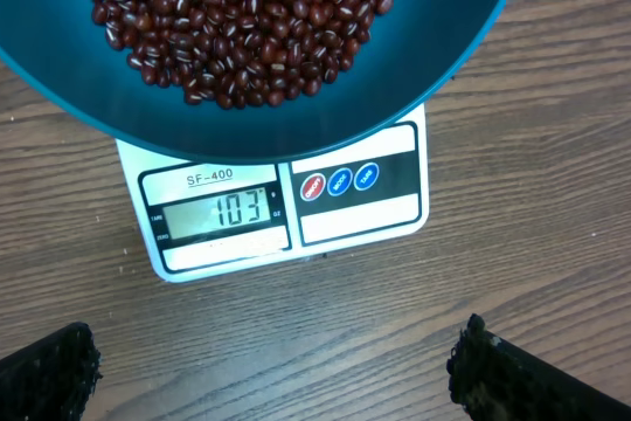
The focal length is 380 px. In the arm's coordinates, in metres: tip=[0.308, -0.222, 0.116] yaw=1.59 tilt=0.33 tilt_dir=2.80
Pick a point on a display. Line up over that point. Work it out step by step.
Display: pixel (213, 214)
Where the gripper would land: (257, 244)
Gap right in the picture ~ -0.023 m
Gap up in the picture ~ 0.016 m
Picture right, in the arm's axes = (cos(yaw), sin(yaw)) = (cos(1.59), sin(1.59)) = (-0.019, 1.000)
Picture up, in the arm's axes = (-sin(yaw), cos(yaw)) = (-1.000, -0.019)
Move = gap right * picture right + gap up * picture up = -0.023 * (-0.019, 1.000) + 0.016 * (-1.000, -0.019) = (-0.016, -0.023) m
New position = tip + move = (0.308, -0.222) + (-0.016, -0.023) = (0.292, -0.245) m
Distance to move = sqrt((-0.016)**2 + (-0.023)**2) = 0.028 m
Lined up before moving (within 0.02 m)? 0.028 >= 0.02, so no
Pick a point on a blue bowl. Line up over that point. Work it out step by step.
Blue bowl: pixel (41, 33)
Where the gripper would land: (257, 244)
Gap right in the picture ~ -0.070 m
Gap up in the picture ~ 0.083 m
Picture right, in the arm's axes = (cos(yaw), sin(yaw)) = (cos(1.59), sin(1.59)) = (-0.019, 1.000)
Picture up, in the arm's axes = (-sin(yaw), cos(yaw)) = (-1.000, -0.019)
Move = gap right * picture right + gap up * picture up = -0.070 * (-0.019, 1.000) + 0.083 * (-1.000, -0.019) = (-0.082, -0.072) m
New position = tip + move = (0.308, -0.222) + (-0.082, -0.072) = (0.226, -0.294) m
Distance to move = sqrt((-0.082)**2 + (-0.072)**2) = 0.109 m
Lined up before moving (within 0.02 m)? 0.109 >= 0.02, so no
